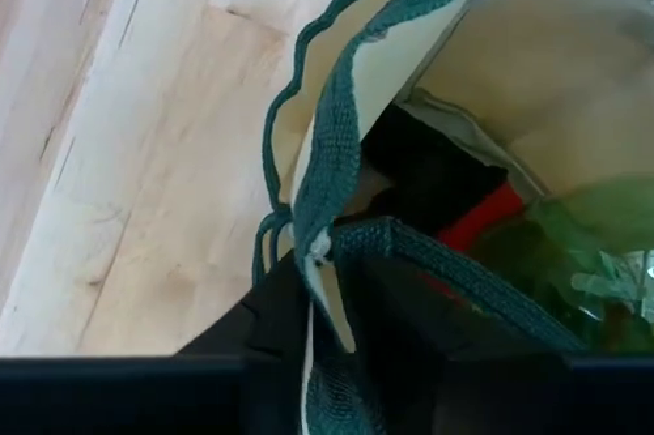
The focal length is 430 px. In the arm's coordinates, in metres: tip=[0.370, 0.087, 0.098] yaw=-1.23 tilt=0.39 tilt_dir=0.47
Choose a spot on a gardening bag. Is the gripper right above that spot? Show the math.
Gardening bag: at (334, 247)
Spot straight below the gripper: (342, 270)
Offset right in the picture: about -0.002 m
Offset up in the picture: about 0.008 m
Picture right, in the arm's axes = (cos(yaw), sin(yaw)) = (cos(-1.23), sin(-1.23)) = (0.334, -0.942)
Picture up, in the arm's axes = (-sin(yaw), cos(yaw)) = (0.942, 0.334)
Move = offset right * picture right + offset up * picture up = -0.002 * (0.334, -0.942) + 0.008 * (0.942, 0.334) = (0.007, 0.005) m
Target = tip + move = (0.370, 0.087) + (0.007, 0.005) = (0.377, 0.092) m
Length of the move = sqrt(0.007^2 + 0.005^2) = 0.009 m
Lined up (within 0.02 m)? 0.009 < 0.02, so yes
